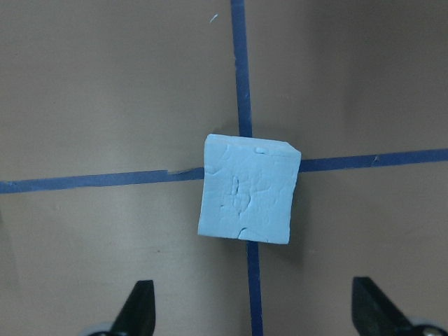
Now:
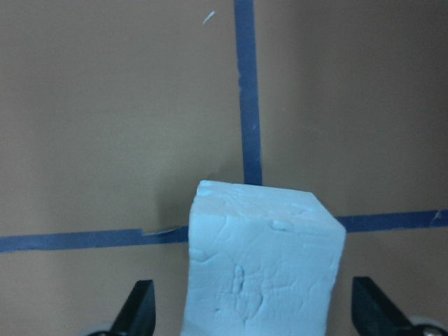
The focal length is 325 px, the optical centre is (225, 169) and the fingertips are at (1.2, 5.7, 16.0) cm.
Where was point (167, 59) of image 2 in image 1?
[185, 47]
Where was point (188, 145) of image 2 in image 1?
[200, 109]
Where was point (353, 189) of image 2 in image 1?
[316, 140]
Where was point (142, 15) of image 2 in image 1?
[168, 16]
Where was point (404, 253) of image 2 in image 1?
[354, 185]
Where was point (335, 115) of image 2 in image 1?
[303, 86]
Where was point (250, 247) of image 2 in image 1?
[242, 164]
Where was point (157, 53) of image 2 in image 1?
[178, 43]
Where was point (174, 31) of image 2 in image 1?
[190, 28]
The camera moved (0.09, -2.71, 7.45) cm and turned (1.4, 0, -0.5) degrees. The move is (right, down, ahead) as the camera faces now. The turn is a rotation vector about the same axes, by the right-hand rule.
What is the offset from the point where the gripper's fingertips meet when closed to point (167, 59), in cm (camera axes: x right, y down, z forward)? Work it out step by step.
Same point in image 1: (185, 47)
Lens distortion: small
With the camera's turn undone = (185, 47) rotated by (-1.4, 0, 0.5) degrees = (186, 56)
Shift in x = 186 - 167 = 19 px
Pixels from centre = 186 - 225 = -39 px
Depth = (focal length · move right - pixels from centre · move ahead) / shift = (325 · 0.09 - (-39) · 7.45) / 19 = (29.25 - (-290.55)) / 19 = 319.8 / 19 = 16.8 cm
Right of the camera = (x - centre x) · depth / focal length = (167 - 225) · 16.8 / 325 = -3.0 cm
Down from the camera = (y - centre y) · depth / focal length = (59 - 169) · 16.8 / 325 = -5.7 cm
Offset = (right, down, depth) - fingertips = (-3.0, -5.7, 16.8) - (1.2, 5.7, 16.0) = (-4.2, -11.4, 0.8) cm
Would the fingertips close on that exact spot? no
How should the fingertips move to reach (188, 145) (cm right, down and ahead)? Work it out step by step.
Same point in image 1: (200, 109)
Lens distortion: small
With the camera's turn undone = (200, 109) rotated by (-1.4, 0, 0.5) degrees = (201, 117)
Shift in y = 117 - 145 = -28 px
Pixels from centre = 117 - 169 = -52 px
Depth = (focal length · move down - pixels from centre · move ahead) / shift = (325 · (-2.71) - (-52) · 7.45) / (-28) = (-880.75 - (-387.4)) / (-28) = -493.35 / (-28) = 17.6 cm
Right of the camera = (x - centre x) · depth / focal length = (188 - 225) · 17.6 / 325 = -2.0 cm
Down from the camera = (y - centre y) · depth / focal length = (145 - 169) · 17.6 / 325 = -1.3 cm
Offset = (right, down, depth) - fingertips = (-2.0, -1.3, 17.6) - (1.2, 5.7, 16.0) = (-3.2, -7.0, 1.6) cm
Would the fingertips close on that exact spot? no
